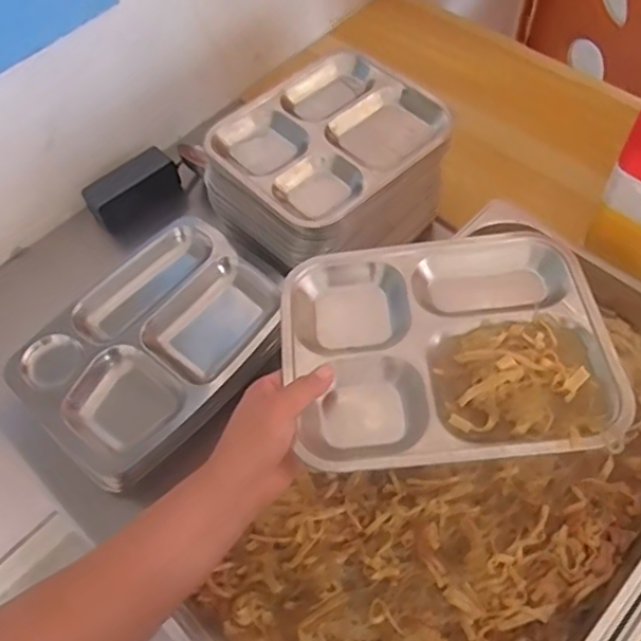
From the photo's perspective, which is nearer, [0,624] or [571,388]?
[0,624]

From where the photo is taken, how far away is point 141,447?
61.2 cm

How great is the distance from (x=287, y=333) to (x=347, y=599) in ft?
0.740

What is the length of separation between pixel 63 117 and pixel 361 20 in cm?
54.4

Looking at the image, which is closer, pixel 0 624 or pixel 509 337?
pixel 0 624

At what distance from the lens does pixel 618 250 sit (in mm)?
670

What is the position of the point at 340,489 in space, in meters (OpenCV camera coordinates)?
(0.018, 0.154, 0.572)

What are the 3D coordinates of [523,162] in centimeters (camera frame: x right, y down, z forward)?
(28.9, -22.6, 89.8)

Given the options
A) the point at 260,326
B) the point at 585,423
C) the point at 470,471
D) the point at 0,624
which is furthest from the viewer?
the point at 260,326

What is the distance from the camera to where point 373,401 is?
481 millimetres

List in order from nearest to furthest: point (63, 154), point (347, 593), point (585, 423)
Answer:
point (585, 423) < point (347, 593) < point (63, 154)

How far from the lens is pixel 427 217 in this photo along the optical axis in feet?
2.726

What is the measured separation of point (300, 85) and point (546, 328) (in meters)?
0.451

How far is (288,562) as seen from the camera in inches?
21.27

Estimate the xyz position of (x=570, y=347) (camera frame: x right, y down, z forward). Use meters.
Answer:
(0.193, 0.021, 0.484)

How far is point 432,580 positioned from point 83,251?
2.222 feet

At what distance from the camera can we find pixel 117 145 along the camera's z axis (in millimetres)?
929

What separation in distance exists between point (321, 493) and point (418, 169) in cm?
38.0

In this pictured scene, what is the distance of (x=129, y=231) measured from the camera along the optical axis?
0.938 metres

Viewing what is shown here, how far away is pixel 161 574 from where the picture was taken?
15.93 inches

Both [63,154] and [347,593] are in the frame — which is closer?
[347,593]

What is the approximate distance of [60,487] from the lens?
1.112m

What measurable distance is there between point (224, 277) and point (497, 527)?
39.0 cm
